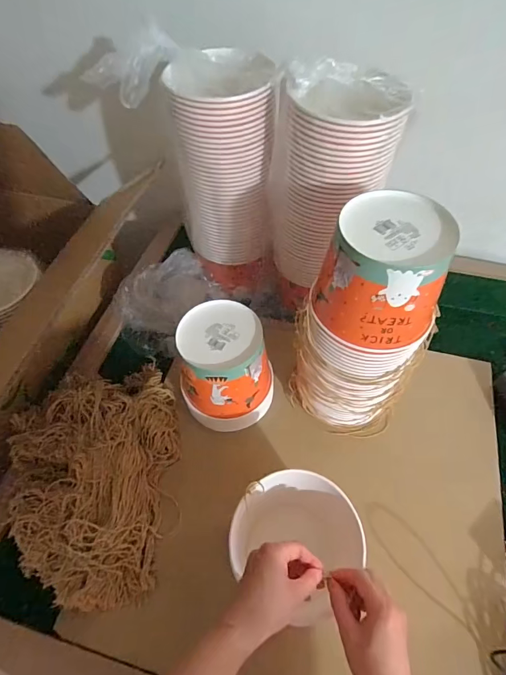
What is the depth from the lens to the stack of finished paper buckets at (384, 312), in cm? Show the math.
Edges: (418, 194), (324, 425)
True size across the view ≈ 36.1 cm
Size in pixels = √((418 − 324)² + (425 − 194)²) = 249 px
Focal length ≈ 400 px
Distance = focal length × true size / size in pixels = 400 × 36.1 / 249 = 58.0 cm
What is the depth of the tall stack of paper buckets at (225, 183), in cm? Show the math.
Edges: (224, 47), (224, 289)
True size across the view ≈ 42.3 cm
Size in pixels = 289 − 47 = 242 px
Distance = focal length × true size / size in pixels = 400 × 42.3 / 242 = 69.9 cm
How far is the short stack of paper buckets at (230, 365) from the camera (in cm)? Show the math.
Edges: (224, 299), (224, 432)
True size across the view ≈ 22.0 cm
Size in pixels = 432 − 299 = 133 px
Distance = focal length × true size / size in pixels = 400 × 22.0 / 133 = 66.2 cm
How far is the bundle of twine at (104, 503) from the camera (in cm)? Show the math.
Edges: (94, 377), (92, 611)
True size across the view ≈ 36.5 cm
Size in pixels = √((94 − 92)² + (611 − 377)²) = 234 px
Distance = focal length × true size / size in pixels = 400 × 36.5 / 234 = 62.4 cm
